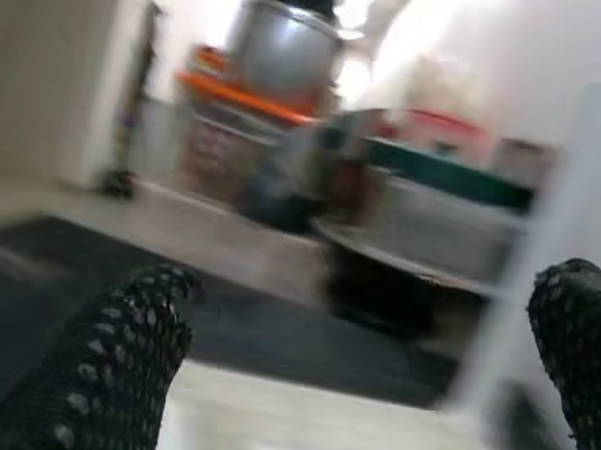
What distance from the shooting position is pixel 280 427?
1.402 ft

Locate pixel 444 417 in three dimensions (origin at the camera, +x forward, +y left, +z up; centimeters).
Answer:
(54.2, -14.4, -19.4)

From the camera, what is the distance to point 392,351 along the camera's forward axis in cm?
77.4

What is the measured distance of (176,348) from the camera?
0.09 meters

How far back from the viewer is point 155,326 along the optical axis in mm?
80

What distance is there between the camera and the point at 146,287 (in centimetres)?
8.5

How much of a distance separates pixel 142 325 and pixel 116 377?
0.42 inches

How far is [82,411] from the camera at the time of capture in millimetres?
60

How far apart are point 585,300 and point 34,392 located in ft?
0.25

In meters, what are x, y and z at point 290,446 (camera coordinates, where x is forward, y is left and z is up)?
(0.409, 0.008, -0.168)

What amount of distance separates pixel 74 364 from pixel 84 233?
0.79 metres

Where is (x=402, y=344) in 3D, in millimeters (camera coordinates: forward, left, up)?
(797, -148, -175)

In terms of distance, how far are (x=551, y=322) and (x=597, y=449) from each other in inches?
0.79

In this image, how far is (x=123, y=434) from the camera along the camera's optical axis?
0.07 meters

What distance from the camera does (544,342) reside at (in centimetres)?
8.9

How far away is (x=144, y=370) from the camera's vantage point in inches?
2.92

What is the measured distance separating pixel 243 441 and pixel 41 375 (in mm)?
360
